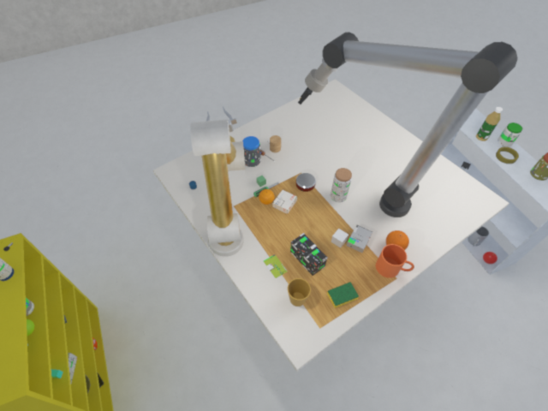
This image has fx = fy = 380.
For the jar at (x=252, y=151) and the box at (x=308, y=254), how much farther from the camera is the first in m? Depth-wise, the jar at (x=252, y=151) exceeds the box at (x=308, y=254) by 0.26 m.
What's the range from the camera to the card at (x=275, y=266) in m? In camera coordinates, the card at (x=275, y=266) has a depth of 1.41 m.
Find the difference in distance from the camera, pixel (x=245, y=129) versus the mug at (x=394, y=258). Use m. From the viewpoint, pixel (x=245, y=129) is farther than the mug at (x=394, y=258) by approximately 0.43 m.
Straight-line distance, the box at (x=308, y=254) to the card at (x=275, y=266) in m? distance from the box at (x=308, y=254) to the card at (x=275, y=266) is roughly 0.14 m
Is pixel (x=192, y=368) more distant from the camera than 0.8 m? yes
